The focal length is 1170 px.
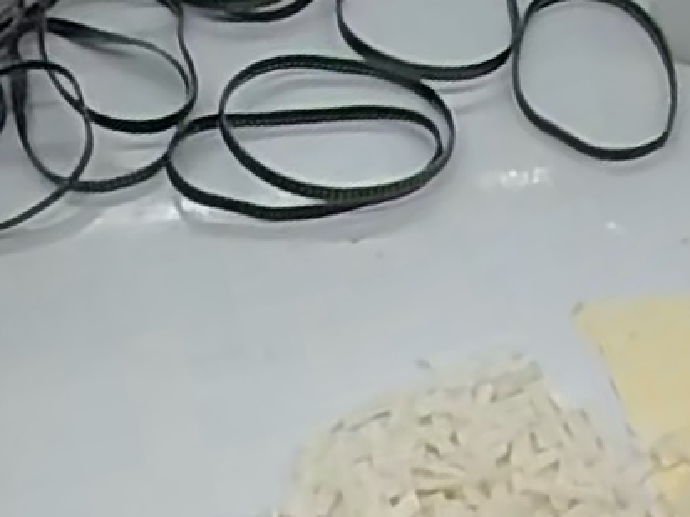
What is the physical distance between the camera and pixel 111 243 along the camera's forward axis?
302 mm

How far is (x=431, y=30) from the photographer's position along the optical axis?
1.134 ft

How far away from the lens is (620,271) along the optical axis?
0.981 ft

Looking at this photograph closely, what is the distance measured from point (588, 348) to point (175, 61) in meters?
0.14

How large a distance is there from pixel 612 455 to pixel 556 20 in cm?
14.5

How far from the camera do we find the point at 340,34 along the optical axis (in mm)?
344

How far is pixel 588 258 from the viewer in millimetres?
302

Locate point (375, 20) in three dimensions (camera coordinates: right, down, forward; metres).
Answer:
(0.009, -0.071, 0.348)

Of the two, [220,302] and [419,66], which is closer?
[220,302]

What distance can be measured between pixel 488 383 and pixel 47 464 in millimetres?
101

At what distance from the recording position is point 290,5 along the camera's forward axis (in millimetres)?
354

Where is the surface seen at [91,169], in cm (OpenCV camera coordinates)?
(-6.7, -2.4, 31.2)

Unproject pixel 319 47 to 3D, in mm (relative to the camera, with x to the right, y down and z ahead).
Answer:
(-8, -61, 339)

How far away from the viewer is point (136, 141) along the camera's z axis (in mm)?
316

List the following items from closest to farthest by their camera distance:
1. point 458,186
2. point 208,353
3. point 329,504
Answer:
point 329,504 → point 208,353 → point 458,186

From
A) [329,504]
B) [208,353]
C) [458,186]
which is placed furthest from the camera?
[458,186]

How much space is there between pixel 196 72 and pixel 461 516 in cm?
15.1

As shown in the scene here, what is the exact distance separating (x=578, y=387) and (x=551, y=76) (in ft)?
0.34

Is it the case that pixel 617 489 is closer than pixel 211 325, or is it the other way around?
pixel 617 489

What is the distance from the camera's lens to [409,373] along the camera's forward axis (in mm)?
281

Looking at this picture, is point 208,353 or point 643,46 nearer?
point 208,353

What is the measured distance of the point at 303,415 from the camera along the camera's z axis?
274 mm
